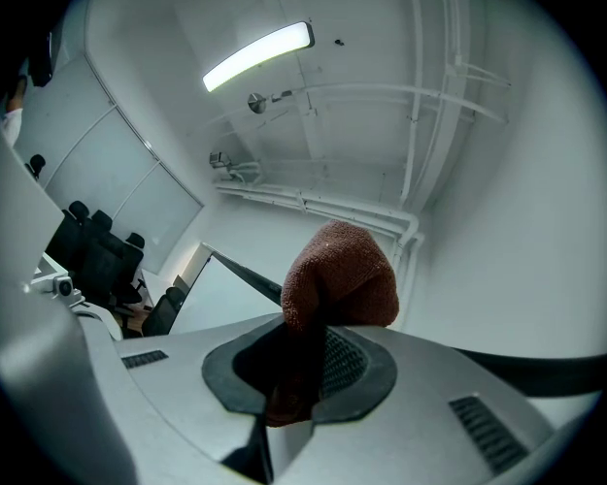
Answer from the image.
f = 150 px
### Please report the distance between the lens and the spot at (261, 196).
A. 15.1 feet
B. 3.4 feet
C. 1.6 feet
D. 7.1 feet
D

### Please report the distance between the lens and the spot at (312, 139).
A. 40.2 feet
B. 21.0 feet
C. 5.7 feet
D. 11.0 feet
C

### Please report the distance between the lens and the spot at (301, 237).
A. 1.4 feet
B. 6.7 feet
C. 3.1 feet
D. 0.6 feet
B

